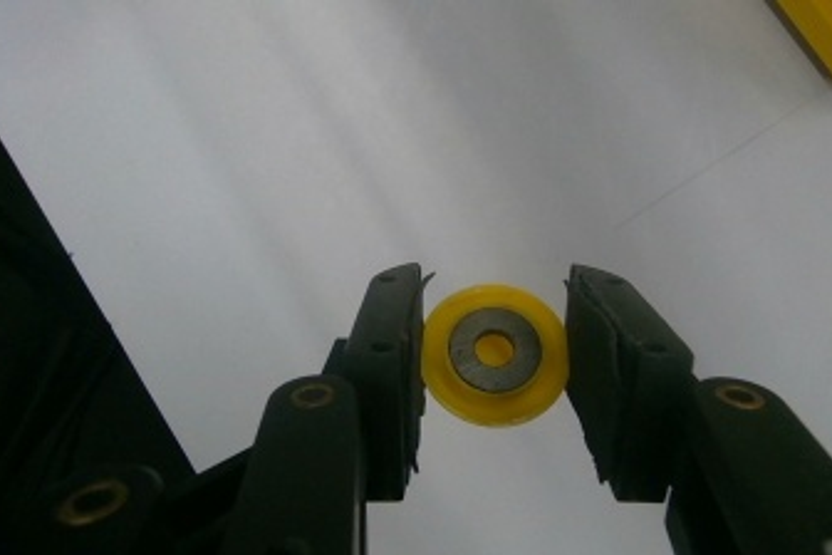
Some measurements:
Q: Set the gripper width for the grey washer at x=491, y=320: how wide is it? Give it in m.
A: 0.015 metres.
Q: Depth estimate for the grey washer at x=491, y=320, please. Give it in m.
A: 0.092 metres.
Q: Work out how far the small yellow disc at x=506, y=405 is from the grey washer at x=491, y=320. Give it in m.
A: 0.014 metres.
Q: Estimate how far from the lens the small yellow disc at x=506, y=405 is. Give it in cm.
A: 9.1 centimetres.
